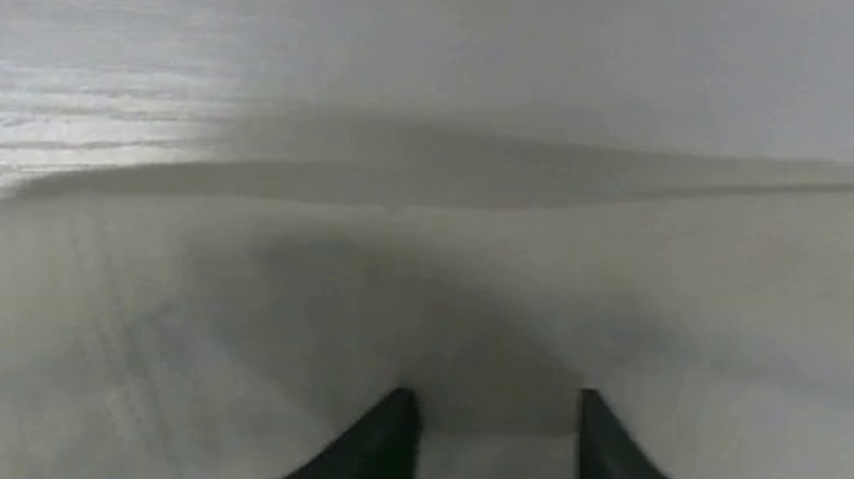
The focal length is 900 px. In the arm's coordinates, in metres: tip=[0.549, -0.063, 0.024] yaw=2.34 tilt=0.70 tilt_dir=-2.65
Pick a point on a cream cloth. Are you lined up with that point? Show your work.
Cream cloth: at (825, 320)
Going straight down, the gripper lands at: (487, 396)
Offset right in the picture: about 0.060 m
Offset up in the picture: about 0.012 m
Picture right, in the arm's axes = (cos(yaw), sin(yaw)) = (cos(2.34), sin(2.34)) = (-0.696, 0.718)
Picture up, in the arm's axes = (-sin(yaw), cos(yaw)) = (-0.718, -0.696)
Move = offset right * picture right + offset up * picture up = 0.060 * (-0.696, 0.718) + 0.012 * (-0.718, -0.696) = (-0.050, 0.035) m
Target = tip + move = (0.549, -0.063) + (-0.050, 0.035) = (0.499, -0.028) m
Length of the move = sqrt((-0.050)^2 + 0.035^2) = 0.061 m
Lined up (within 0.02 m)? 0.061 >= 0.02, so no
